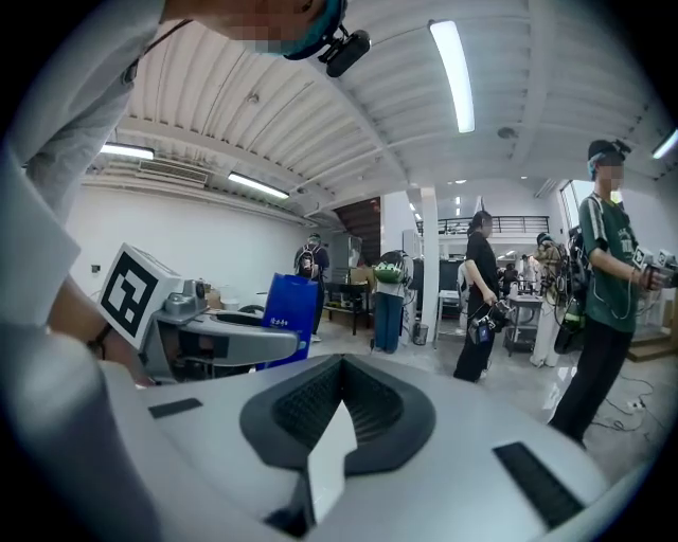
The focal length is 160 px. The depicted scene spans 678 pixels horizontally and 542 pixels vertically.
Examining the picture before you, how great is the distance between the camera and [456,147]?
1.676 m

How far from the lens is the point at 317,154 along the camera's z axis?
7.080 ft

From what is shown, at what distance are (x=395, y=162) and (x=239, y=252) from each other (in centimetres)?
367.0

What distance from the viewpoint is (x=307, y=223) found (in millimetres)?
4531

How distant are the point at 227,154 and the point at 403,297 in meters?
3.129

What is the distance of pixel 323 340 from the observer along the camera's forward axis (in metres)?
2.341

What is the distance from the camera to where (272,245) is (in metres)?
4.060

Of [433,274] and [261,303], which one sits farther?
[261,303]

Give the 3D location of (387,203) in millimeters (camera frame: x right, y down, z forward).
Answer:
(896, -1421, 3081)

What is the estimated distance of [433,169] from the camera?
2.229 meters

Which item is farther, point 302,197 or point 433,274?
point 302,197

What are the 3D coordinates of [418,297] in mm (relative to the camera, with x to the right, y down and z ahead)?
(1315, 440, 2628)

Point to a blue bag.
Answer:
(291,309)

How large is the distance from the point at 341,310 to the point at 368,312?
1.647 ft

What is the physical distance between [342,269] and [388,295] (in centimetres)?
181.3

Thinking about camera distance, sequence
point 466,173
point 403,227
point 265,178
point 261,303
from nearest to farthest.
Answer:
point 466,173 < point 265,178 < point 261,303 < point 403,227

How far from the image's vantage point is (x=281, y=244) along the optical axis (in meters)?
4.261

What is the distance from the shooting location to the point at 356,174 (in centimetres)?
269.6
